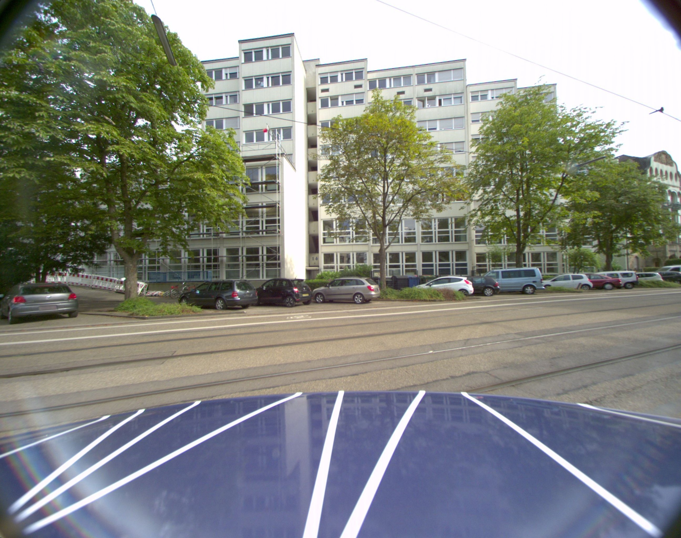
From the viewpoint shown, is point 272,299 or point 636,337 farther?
point 272,299

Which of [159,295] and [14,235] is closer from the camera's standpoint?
[14,235]

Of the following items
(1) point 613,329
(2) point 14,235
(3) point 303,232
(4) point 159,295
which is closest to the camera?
(1) point 613,329

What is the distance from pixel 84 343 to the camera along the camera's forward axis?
648 centimetres

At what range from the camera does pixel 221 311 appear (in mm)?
10886

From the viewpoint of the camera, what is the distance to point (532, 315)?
10966mm

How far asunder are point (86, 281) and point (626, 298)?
43.4m

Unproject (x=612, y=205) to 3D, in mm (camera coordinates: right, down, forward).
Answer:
(24755, -6072, 21907)

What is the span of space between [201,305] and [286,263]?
363 inches

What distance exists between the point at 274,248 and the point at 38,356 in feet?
57.1

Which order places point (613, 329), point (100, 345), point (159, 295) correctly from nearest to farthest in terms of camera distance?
1. point (100, 345)
2. point (613, 329)
3. point (159, 295)

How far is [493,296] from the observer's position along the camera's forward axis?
53.6 feet

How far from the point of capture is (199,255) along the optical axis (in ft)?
68.3

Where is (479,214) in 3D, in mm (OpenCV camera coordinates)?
(14068, -5841, 24489)

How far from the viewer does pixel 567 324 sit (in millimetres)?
8789

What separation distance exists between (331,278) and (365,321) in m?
13.8

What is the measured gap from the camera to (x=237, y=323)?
8.81 meters

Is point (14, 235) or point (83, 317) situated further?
point (14, 235)

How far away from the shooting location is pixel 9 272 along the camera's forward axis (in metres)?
12.5

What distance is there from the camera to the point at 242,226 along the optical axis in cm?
2366

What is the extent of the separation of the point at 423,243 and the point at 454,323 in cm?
1936

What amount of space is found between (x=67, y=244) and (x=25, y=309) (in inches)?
254

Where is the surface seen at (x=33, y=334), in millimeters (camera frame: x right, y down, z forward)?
(-10027, 2037, 7778)
